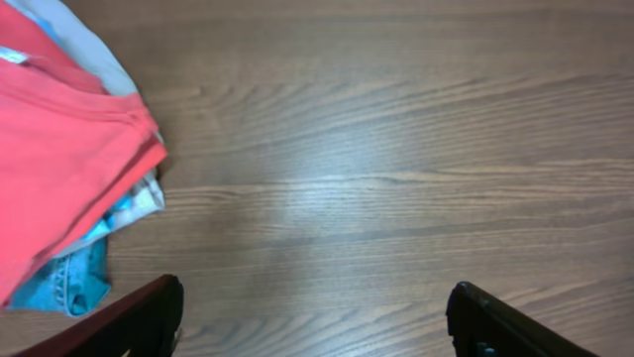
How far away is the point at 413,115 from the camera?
419 mm

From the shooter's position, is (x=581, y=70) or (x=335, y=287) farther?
(x=581, y=70)

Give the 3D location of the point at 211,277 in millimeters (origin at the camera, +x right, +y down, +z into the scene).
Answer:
(-125, 114, 375)

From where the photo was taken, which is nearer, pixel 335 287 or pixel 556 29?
pixel 335 287

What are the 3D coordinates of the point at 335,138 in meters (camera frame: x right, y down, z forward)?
(0.022, -0.052, 0.405)

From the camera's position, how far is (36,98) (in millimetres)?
227

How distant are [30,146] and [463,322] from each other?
29.0 centimetres

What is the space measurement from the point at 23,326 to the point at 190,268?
0.185 metres

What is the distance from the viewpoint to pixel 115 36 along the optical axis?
1.269 feet

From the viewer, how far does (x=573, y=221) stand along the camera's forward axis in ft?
1.410

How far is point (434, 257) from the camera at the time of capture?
0.405 meters

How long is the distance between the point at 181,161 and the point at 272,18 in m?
0.213

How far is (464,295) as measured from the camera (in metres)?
0.087

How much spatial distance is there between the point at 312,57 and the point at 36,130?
293 mm

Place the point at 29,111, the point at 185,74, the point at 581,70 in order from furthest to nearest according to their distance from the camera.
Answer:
1. the point at 581,70
2. the point at 185,74
3. the point at 29,111

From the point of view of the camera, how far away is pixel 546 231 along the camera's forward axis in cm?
42.5

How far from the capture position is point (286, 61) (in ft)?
1.334
